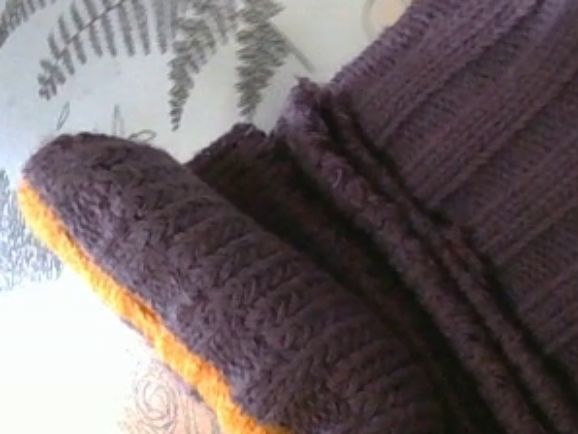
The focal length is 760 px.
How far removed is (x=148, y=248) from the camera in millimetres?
85

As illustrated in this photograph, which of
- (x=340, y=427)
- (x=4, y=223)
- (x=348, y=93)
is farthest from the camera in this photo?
(x=4, y=223)

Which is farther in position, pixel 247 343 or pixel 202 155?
pixel 202 155

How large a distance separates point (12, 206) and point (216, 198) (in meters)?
0.113

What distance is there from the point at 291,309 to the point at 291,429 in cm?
1.2

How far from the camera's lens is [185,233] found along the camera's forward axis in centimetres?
8.4

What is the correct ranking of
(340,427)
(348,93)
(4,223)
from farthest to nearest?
1. (4,223)
2. (348,93)
3. (340,427)

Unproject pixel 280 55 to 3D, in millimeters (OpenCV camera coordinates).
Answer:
(-1, -26, 123)

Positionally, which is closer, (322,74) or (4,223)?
(322,74)

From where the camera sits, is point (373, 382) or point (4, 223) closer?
point (373, 382)

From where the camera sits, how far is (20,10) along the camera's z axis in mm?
176

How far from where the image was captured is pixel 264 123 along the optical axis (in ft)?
0.417

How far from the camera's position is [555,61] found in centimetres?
7.8

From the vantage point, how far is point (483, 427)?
0.088 metres

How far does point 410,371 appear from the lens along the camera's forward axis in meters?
0.080

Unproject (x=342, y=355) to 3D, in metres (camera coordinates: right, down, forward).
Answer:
(0.006, 0.014, 0.079)

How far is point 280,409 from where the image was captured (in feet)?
0.257

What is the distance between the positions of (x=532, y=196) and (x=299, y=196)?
0.032 metres

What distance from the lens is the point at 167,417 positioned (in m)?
0.154

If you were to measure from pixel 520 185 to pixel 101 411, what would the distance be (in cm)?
11.9

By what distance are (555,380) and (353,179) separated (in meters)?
0.034

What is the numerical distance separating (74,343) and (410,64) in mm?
113

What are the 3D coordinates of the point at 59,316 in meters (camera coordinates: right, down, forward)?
(-0.051, 0.022, 0.178)
